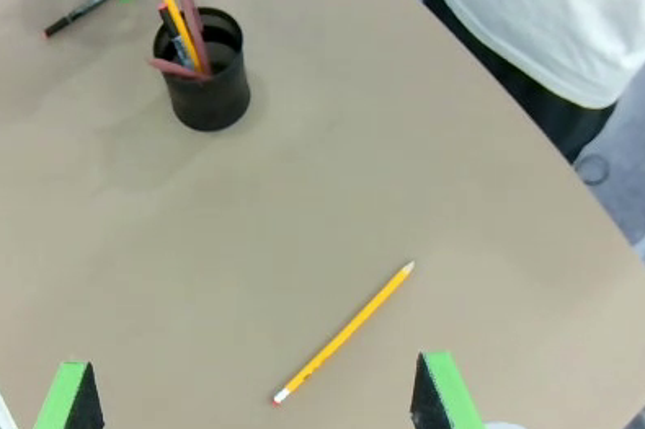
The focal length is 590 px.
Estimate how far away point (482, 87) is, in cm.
59.3
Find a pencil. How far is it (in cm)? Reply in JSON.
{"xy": [345, 330], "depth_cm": 51.3}
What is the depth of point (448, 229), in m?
0.544
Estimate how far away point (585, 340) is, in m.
0.496
